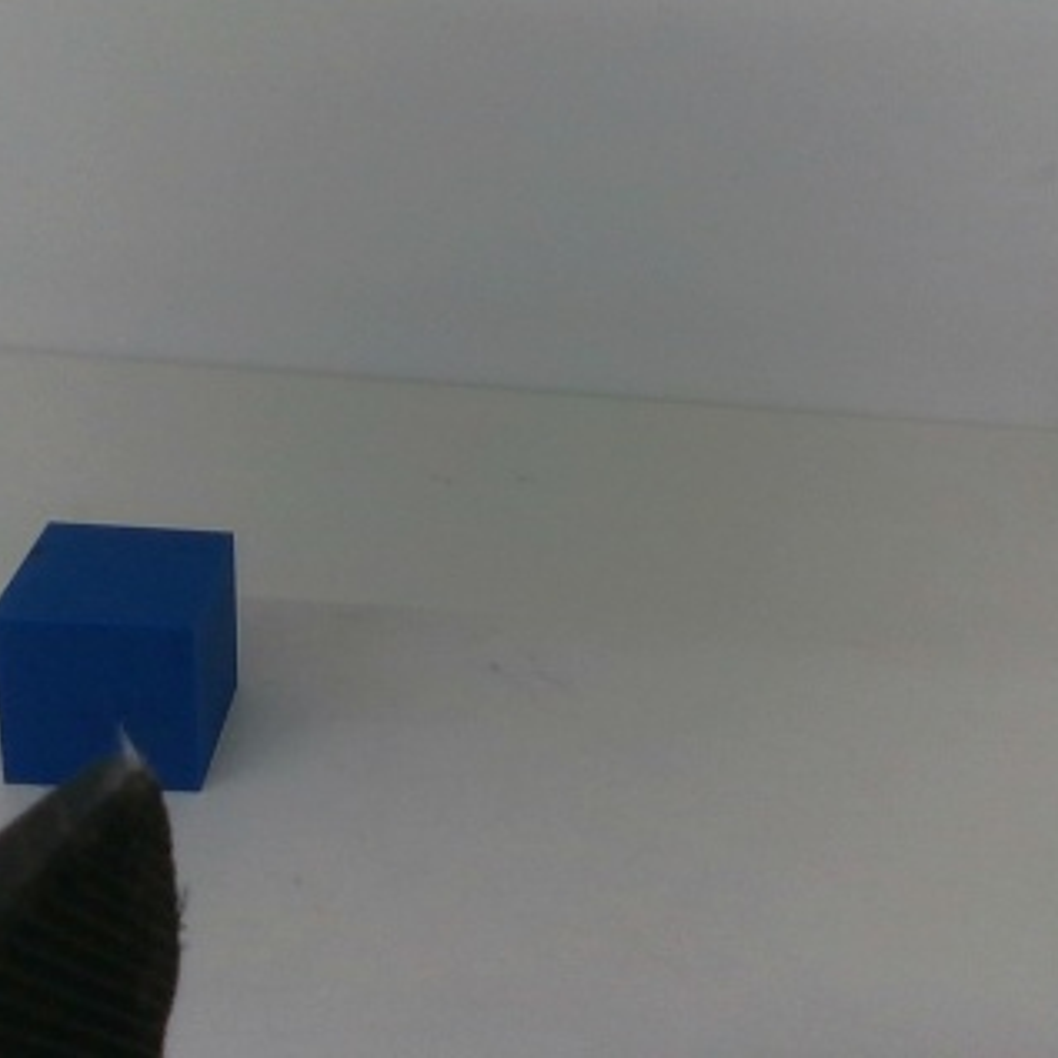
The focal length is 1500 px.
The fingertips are 172 mm off the table.
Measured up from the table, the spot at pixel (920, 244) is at 79 mm.
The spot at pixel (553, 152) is 105 mm above the table.
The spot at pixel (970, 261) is 74 mm above the table.
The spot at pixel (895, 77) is 145 mm above the table.
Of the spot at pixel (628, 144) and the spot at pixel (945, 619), the spot at pixel (945, 619) is lower.
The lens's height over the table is 251 mm.
